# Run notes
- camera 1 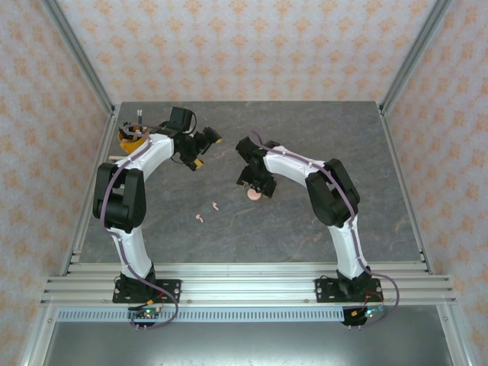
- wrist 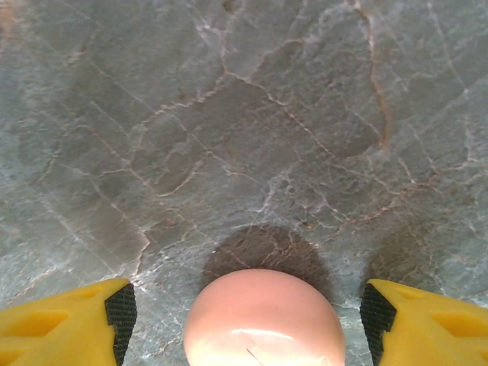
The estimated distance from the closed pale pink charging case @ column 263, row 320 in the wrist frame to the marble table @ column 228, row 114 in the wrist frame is 2.2 inches.
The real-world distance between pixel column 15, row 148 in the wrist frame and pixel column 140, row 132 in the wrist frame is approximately 1.7 inches.
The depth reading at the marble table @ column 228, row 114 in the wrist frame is 3.1 inches.
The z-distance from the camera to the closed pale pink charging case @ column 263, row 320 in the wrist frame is 3.2 inches.
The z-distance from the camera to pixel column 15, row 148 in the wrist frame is 3.6 inches.
